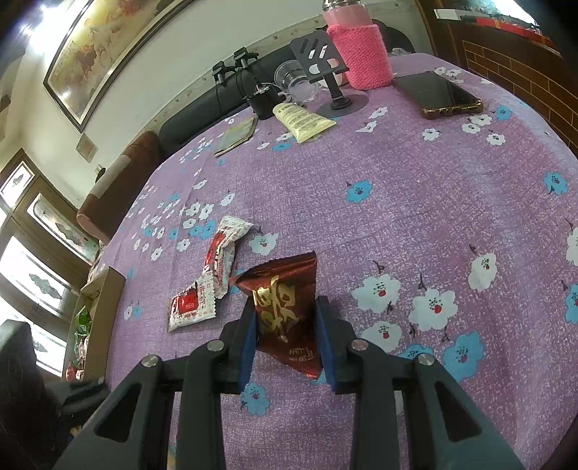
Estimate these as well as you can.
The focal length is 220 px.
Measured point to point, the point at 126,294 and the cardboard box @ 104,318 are 55 mm apart.
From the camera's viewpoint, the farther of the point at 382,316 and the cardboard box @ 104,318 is the cardboard box @ 104,318.
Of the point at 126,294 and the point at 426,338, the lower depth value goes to the point at 426,338.
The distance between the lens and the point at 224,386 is 63 mm.
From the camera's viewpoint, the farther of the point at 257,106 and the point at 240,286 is the point at 257,106.
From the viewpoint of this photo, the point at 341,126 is 232 mm away.
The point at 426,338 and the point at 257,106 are 432 mm apart.
